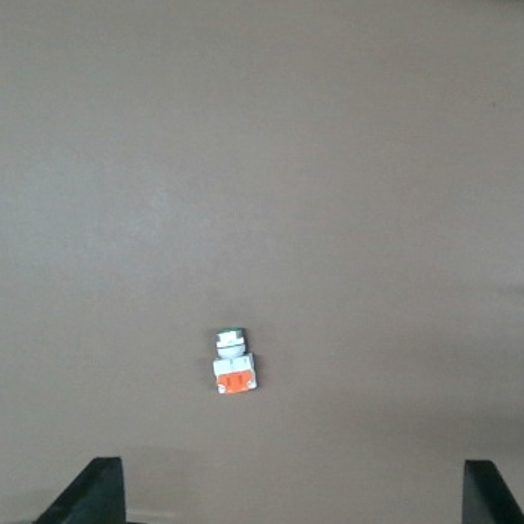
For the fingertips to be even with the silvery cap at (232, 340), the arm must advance 407 mm.
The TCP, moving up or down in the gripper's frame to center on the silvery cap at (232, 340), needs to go 39 mm down.
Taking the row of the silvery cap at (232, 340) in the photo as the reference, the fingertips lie below it.
